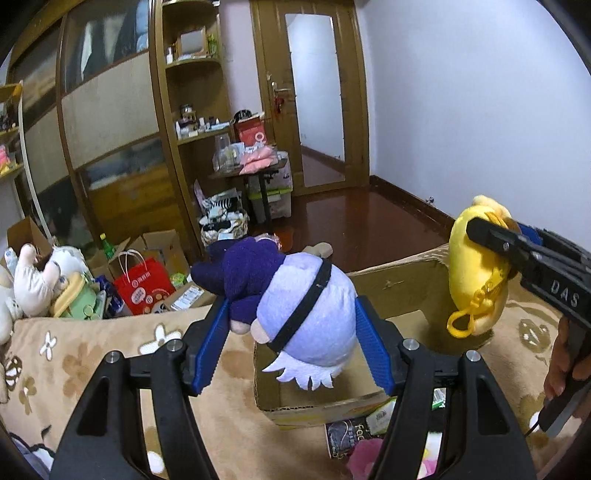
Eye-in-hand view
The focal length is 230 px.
Question: depth check: the red bag at (142, 286) vs the yellow plush at (477, 266), which is farther
Answer in JSON.
Answer: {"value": "red bag"}

Question: depth of point (218, 327)
Use mm. Roughly is fine. Answer in JSON.
Answer: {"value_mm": 88}

Question: Distance from the purple plush at (291, 304) to the open cardboard box at (392, 287) in mm? Roughly is fine. Answer in JSON.
Answer: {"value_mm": 233}

Question: If you measured straight from the red bag at (142, 286) to point (218, 327) with a ruler, what would you get in mm? Roughly is fine. Answer in JSON.
Answer: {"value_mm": 911}

Question: how far away is the open cardboard box at (392, 287) from the camera in this shot
Use mm. Roughly is fine. Answer in JSON.
Answer: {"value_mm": 284}

Question: Who's closer to the camera, point (409, 263) or the purple plush at (291, 304)? Answer in JSON.
Answer: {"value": "purple plush at (291, 304)"}

Question: How far is point (470, 151) from me, looking through this camera in mm? Roughly is fine. Answer in JSON.
Answer: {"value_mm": 940}

